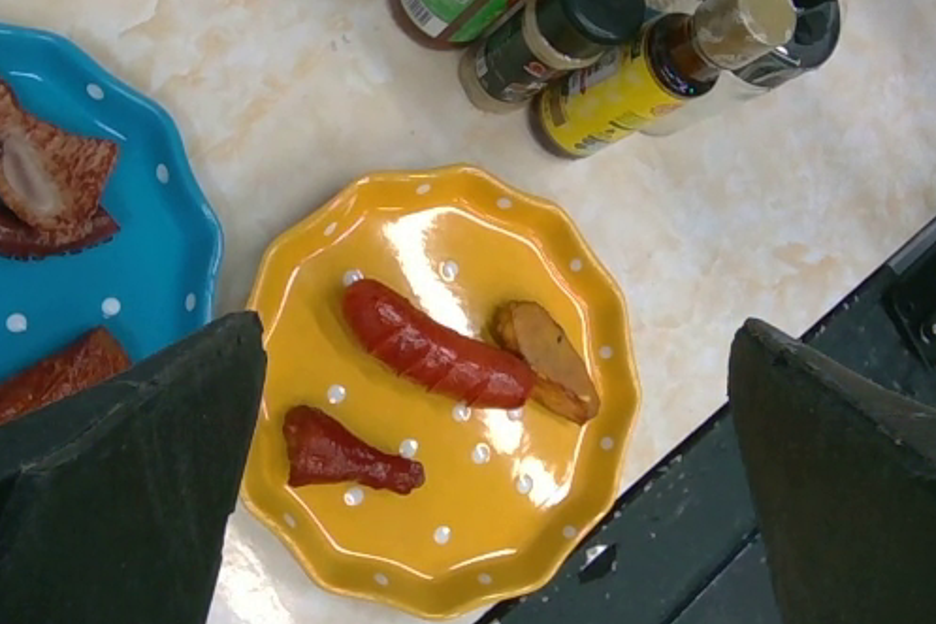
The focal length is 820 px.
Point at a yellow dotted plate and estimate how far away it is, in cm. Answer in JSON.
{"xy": [471, 247], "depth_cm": 39.1}
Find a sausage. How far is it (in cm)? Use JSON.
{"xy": [454, 364], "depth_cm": 34.7}
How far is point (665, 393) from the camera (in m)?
0.435
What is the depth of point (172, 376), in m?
0.111
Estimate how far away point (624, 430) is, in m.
0.395
